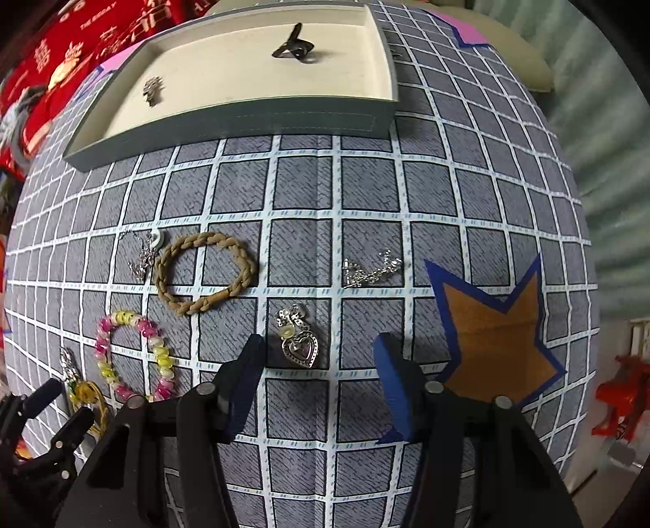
How far does the camera sit from the small heart charm at <301, 349>? Measure in mm.
124 mm
